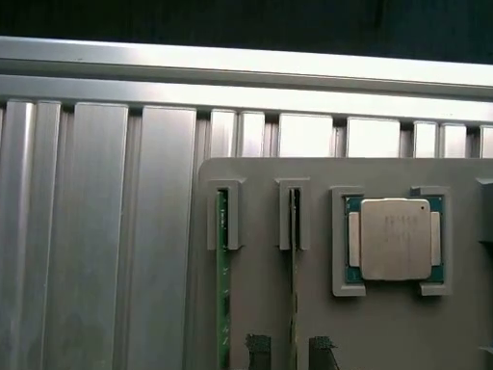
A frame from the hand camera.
The square silver processor @ (395,225) less wide than 5 centimeters? Reply YES or NO.
YES
